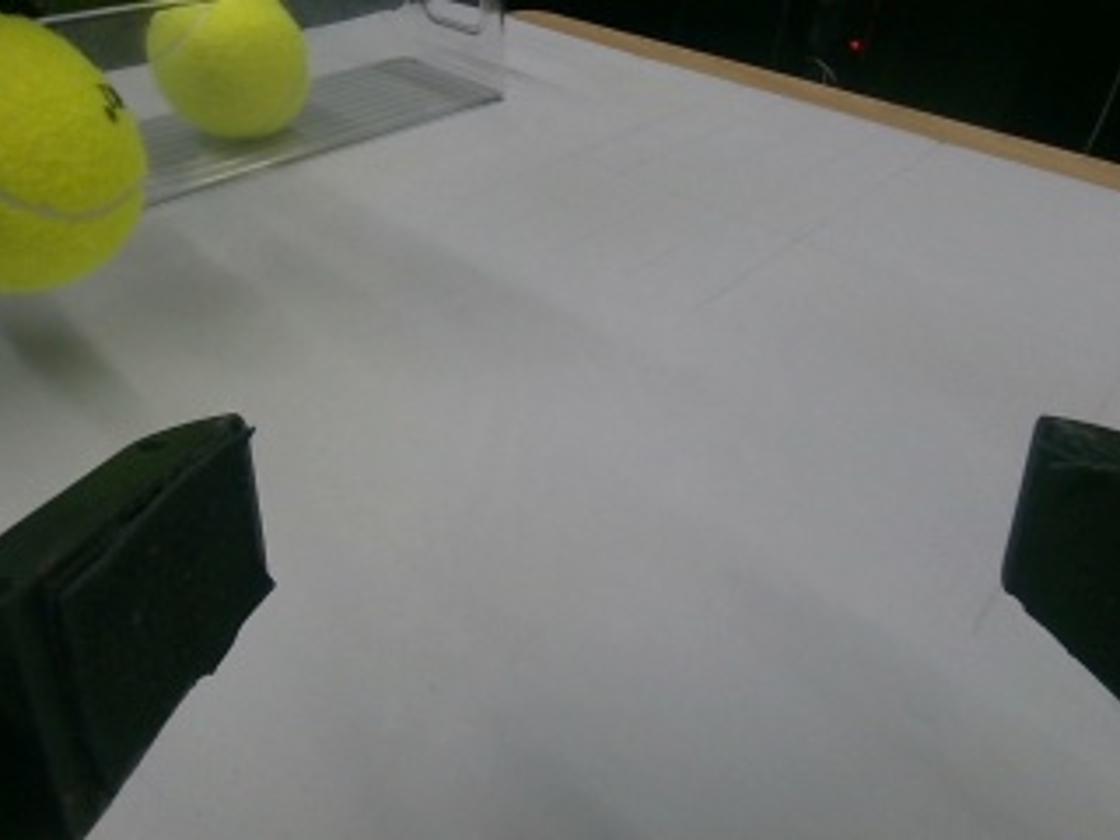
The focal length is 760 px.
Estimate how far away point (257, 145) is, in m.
0.324
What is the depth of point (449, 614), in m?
0.166
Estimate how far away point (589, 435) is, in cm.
21.0
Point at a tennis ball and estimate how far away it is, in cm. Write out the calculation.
Pixel: (229, 50)
Edge pixels: (155, 70), (306, 70)
Size in the image = 306 - 155 = 151 px
Real size: about 5.9 cm
Distance from the camera = focal length * real size / size in the image = 760 * 5.9 / 151 = 29.7 cm
